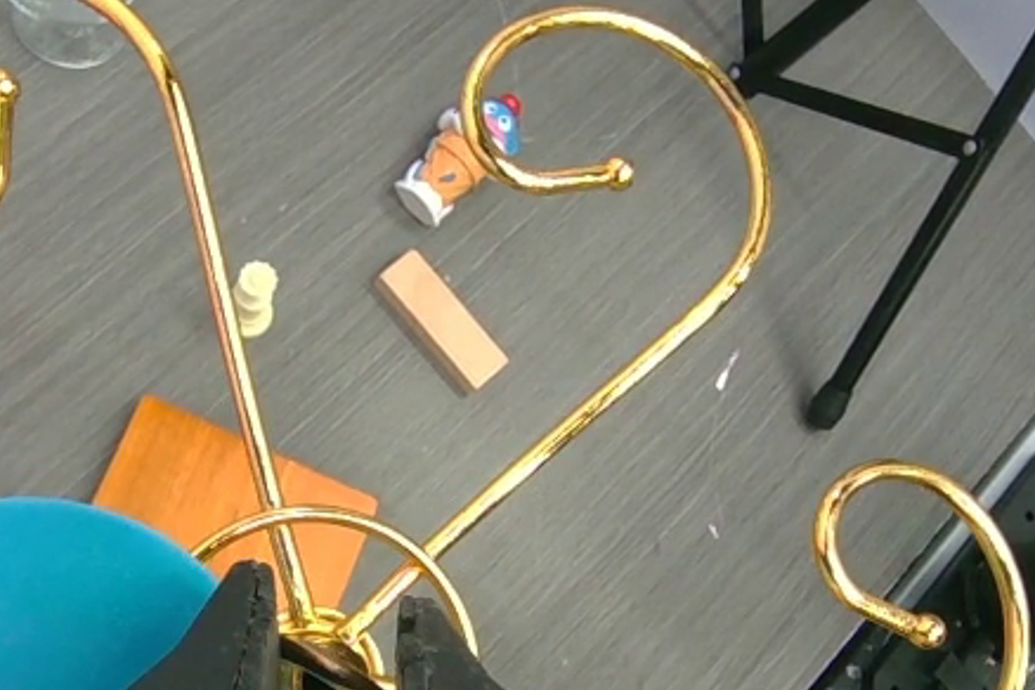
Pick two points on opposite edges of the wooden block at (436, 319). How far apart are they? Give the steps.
Real span ≈ 7.7 cm
Edge pixels: (388, 263), (488, 379)
Span in the image = √((488 - 388)² + (379 - 263)²) = 153 px
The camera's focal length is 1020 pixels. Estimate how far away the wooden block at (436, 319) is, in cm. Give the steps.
Depth = focal length × real span / span in the image = 1020 × 7.7 / 153 = 51.3 cm
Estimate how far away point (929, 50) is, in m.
0.636
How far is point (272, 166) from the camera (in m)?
0.519
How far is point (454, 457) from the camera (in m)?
0.518
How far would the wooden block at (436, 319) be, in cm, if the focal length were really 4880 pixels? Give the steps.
Depth = focal length × real span / span in the image = 4880 × 7.7 / 153 = 245.6 cm
